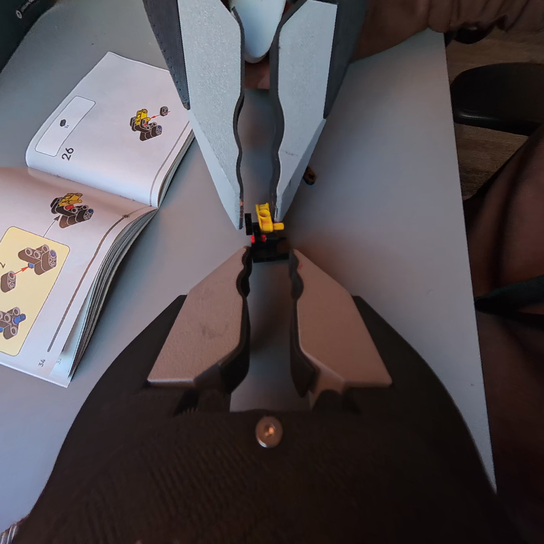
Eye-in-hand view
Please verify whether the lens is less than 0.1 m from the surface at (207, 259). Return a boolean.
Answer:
False
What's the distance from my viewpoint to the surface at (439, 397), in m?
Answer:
About 0.060 m from the camera.
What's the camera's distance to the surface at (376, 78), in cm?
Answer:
19.7 cm from the camera.
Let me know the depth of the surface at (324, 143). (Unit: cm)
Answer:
17.9 cm, roughly.
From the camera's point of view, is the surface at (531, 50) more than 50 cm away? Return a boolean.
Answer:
True
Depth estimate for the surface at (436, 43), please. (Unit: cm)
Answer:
It's roughly 20.9 cm from the lens.
